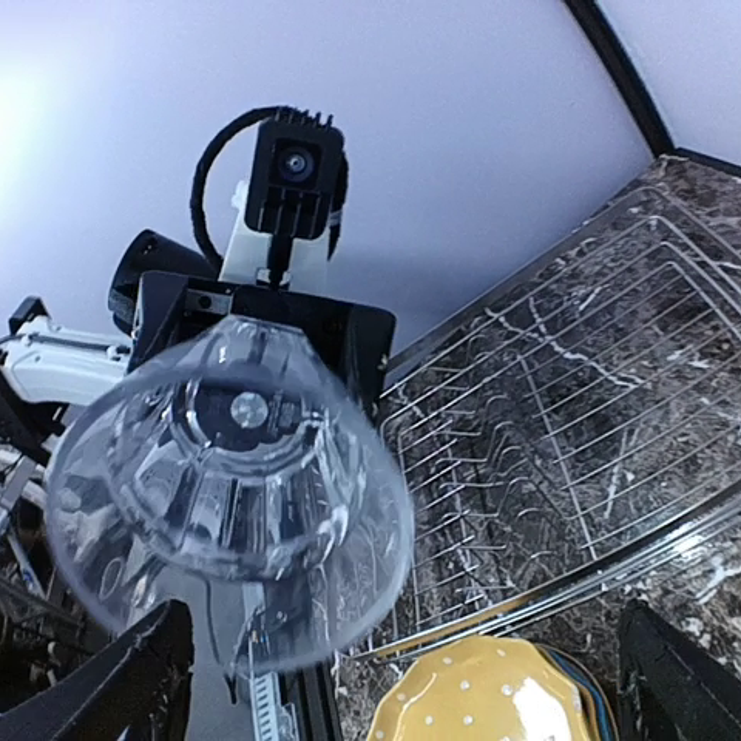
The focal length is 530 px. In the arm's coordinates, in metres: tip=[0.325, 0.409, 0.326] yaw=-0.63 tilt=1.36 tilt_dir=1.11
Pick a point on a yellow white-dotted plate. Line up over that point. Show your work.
Yellow white-dotted plate: pixel (483, 687)
Going straight down, the gripper lands at: (697, 731)
Offset right in the image ≈ -0.127 m
Offset up in the image ≈ 0.060 m
Image right, in the arm's axes = (cos(yaw), sin(yaw)) = (cos(-0.63), sin(-0.63)) = (0.808, -0.589)
Image up, in the arm's axes = (-sin(yaw), cos(yaw)) = (0.589, 0.808)
Move = offset right × image right + offset up × image up = -0.127 × (0.808, -0.589) + 0.060 × (0.589, 0.808) = (-0.067, 0.123) m
Target = tip + move = (0.325, 0.409) + (-0.067, 0.123) = (0.258, 0.532) m
Length of the move = √((-0.067)² + 0.123²) = 0.140 m
Lined up already (within 0.02 m)? 0.140 ≥ 0.02, so no
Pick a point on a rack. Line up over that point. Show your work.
Rack: pixel (624, 405)
Going straight down, the gripper lands at: (697, 731)
Offset right in the image ≈ 0.020 m, after correcting for the viewing angle (in raw pixels, the point is left of the landing spot)
Offset up in the image ≈ 0.294 m
Image right, in the arm's axes = (cos(yaw), sin(yaw)) = (cos(-0.63), sin(-0.63)) = (0.808, -0.589)
Image up, in the arm's axes = (-sin(yaw), cos(yaw)) = (0.589, 0.808)
Move = offset right × image right + offset up × image up = 0.020 × (0.808, -0.589) + 0.294 × (0.589, 0.808) = (0.189, 0.226) m
Target = tip + move = (0.325, 0.409) + (0.189, 0.226) = (0.514, 0.635) m
Length of the move = √(0.189² + 0.226²) = 0.295 m
Lined up already (within 0.02 m)? 0.295 ≥ 0.02, so no
